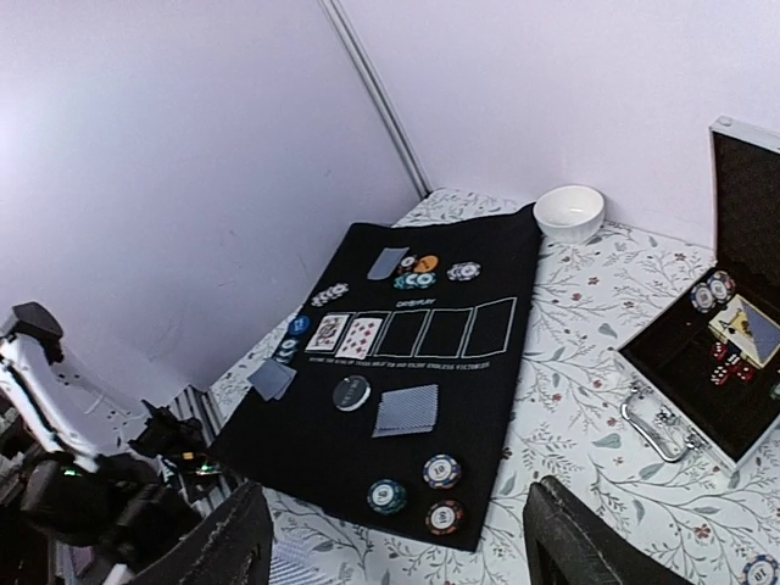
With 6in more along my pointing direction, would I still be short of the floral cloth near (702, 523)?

Nope.

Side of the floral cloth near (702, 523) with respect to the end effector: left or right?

The answer is right.

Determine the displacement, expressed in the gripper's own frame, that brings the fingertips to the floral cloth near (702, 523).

Move 11.8in to the right, 9.3in down and 3.7in forward.

